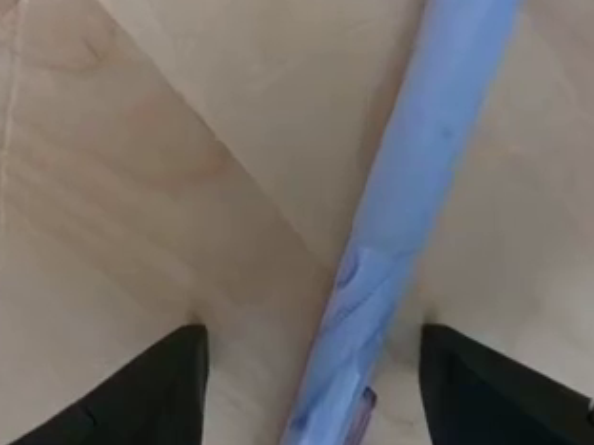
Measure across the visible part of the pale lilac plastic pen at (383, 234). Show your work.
True size ≈ 1.1 cm
Opposite edges: (353, 225), (423, 248)
Size in pixels = √((423 − 353)² + (248 − 225)²) = 74 px
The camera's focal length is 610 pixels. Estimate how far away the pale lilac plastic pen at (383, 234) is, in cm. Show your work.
Depth = focal length × true size / size in pixels = 610 × 1.1 / 74 = 9.1 cm
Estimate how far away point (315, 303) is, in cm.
10.5
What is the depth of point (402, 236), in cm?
9.4
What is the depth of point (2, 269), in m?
0.106
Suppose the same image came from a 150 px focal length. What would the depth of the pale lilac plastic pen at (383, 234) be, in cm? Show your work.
Depth = focal length × true size / size in pixels = 150 × 1.1 / 74 = 2.2 cm
